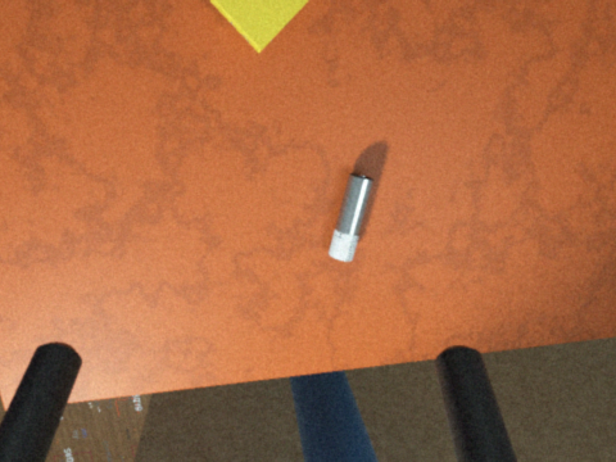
In this image, the depth of pixel 5,262 is roughly thirty-eight centimetres.
The range from the camera to the battery located at 350,217 is thirty-nine centimetres.
Out of pixel 80,16 and pixel 580,268, closest to the camera is pixel 80,16.
Checking pixel 107,403 against pixel 8,390, the farther from the camera turns out to be pixel 107,403.
As far as I can tell, pixel 75,185 is thirty-seven centimetres from the camera.
